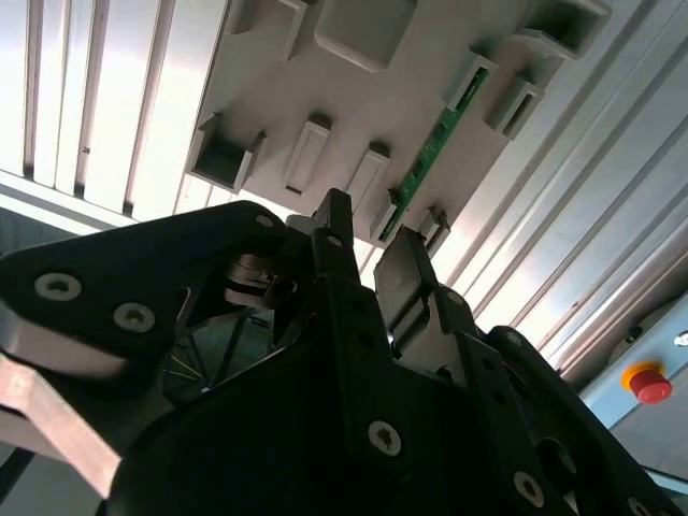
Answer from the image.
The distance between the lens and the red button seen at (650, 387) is 35.6 centimetres.
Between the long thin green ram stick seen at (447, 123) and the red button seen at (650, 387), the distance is 28.6 centimetres.
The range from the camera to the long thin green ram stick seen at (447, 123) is 28.4 centimetres.
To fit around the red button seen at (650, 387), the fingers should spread 2.6 centimetres.
